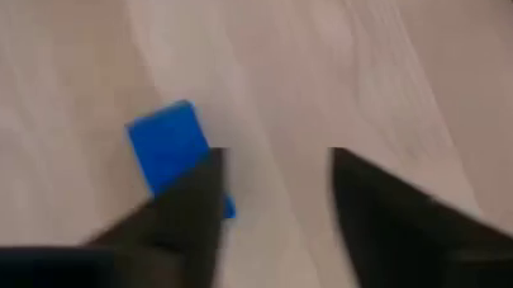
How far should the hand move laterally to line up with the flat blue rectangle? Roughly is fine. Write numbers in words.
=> Thirty-nine millimetres left
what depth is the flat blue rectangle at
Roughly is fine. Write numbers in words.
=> One hundred ninety millimetres
